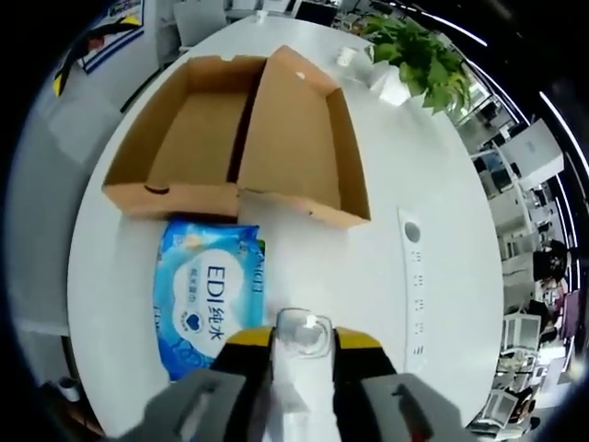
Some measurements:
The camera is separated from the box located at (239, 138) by 25.8cm.
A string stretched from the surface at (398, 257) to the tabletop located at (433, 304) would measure 12.6cm.
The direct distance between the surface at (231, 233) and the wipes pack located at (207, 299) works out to 7.1cm.
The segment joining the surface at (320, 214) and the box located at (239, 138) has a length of 18.2cm.
